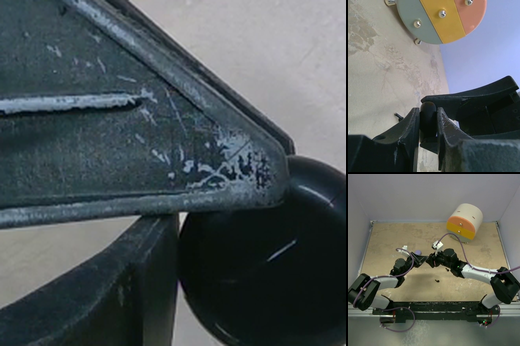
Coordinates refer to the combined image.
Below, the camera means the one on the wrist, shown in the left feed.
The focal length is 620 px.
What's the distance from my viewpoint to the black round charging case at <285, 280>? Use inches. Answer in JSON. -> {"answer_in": 5.2}
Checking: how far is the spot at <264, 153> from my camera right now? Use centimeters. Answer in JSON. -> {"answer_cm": 12.2}
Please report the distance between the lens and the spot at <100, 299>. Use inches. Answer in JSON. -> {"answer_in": 3.5}
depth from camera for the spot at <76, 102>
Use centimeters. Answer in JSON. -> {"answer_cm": 12.6}
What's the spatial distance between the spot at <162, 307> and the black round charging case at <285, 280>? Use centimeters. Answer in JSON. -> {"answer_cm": 3.1}
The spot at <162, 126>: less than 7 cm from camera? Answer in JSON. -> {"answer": false}
